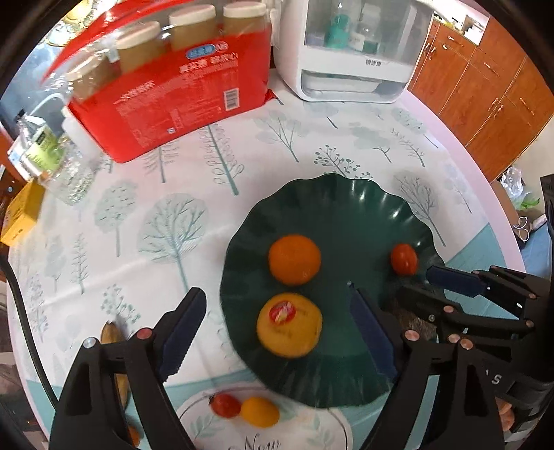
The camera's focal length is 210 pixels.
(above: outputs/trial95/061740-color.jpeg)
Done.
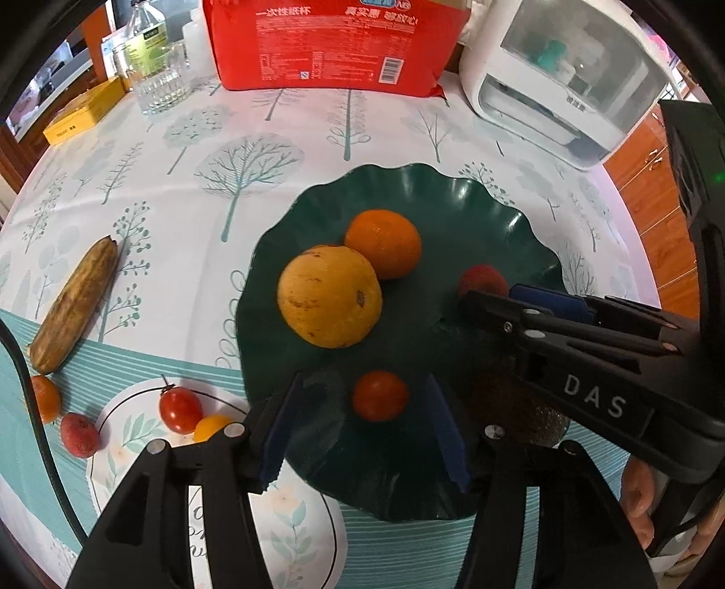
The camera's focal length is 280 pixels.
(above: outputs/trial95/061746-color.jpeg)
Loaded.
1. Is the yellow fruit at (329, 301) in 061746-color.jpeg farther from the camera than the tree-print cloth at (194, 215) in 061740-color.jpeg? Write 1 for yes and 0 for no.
0
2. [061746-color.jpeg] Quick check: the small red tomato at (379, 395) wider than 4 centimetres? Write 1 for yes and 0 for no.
0
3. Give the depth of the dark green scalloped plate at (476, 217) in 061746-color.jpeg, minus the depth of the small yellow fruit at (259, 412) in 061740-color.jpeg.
6.2 centimetres
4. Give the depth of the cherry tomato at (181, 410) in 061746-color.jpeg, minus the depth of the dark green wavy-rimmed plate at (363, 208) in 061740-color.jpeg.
-10.4 centimetres
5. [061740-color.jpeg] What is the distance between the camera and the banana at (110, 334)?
15.6 centimetres
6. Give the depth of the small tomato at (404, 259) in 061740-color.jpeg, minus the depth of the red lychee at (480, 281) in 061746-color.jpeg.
3.3 centimetres
